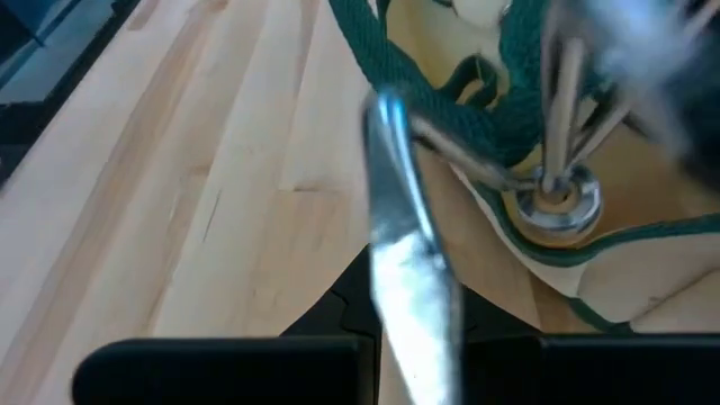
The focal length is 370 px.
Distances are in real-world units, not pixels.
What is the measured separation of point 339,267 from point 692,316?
0.497 feet

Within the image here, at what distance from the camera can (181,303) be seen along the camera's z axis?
18.1 centimetres

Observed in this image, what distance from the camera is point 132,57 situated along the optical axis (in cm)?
31.1

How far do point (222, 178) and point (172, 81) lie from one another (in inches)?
4.64

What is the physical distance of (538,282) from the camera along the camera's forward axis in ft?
0.557

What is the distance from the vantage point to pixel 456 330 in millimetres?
62

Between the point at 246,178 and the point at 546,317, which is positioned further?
the point at 246,178

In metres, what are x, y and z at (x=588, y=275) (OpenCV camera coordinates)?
(0.101, 0.033, 0.159)

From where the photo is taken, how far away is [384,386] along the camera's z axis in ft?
0.499

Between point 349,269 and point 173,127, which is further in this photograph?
point 173,127

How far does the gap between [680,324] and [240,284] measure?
7.63 inches

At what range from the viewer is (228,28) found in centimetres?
32.1

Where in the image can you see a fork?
(554, 185)

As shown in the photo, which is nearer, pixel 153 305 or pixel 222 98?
pixel 153 305

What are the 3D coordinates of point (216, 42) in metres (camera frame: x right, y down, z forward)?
(-0.121, -0.136, 0.312)

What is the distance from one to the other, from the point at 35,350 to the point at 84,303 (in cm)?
2.7

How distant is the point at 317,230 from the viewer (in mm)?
198

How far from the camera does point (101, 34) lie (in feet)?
1.110
